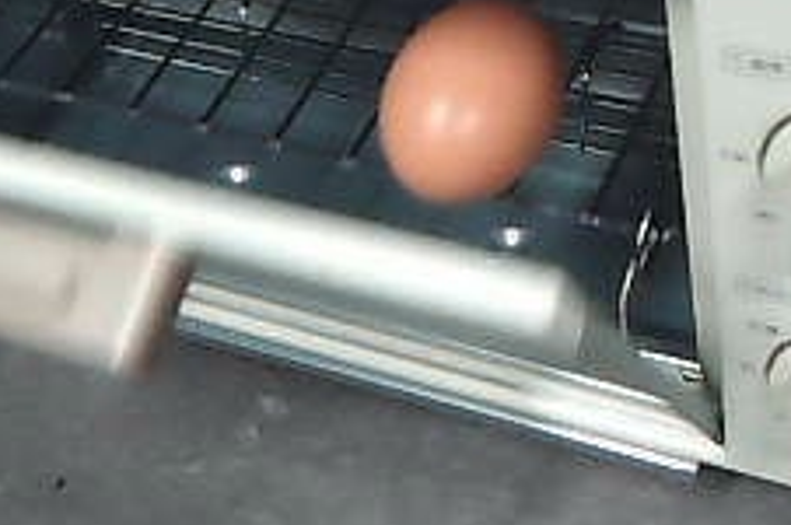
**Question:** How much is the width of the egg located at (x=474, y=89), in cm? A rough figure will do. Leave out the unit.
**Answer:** 5

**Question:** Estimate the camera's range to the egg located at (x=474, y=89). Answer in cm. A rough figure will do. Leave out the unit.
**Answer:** 39

